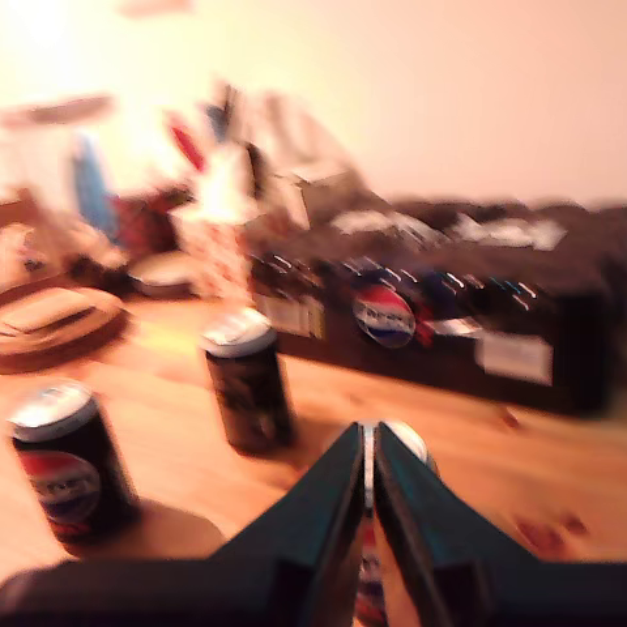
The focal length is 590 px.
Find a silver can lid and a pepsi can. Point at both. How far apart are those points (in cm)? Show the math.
Silver can lid: at (60, 405), depth ≈ 42.4 cm
Pepsi can: at (60, 438), depth ≈ 41.0 cm
Offset across the image ≈ 2.2 cm
Depth offset = 42.4 - 41.0 = 1.4 cm
Total distance = √(offset across the image² + depth offset²) = √(2.2² + 1.4²) = 2.6 cm
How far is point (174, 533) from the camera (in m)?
0.456
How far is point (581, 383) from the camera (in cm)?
50.0
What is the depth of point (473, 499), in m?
0.448
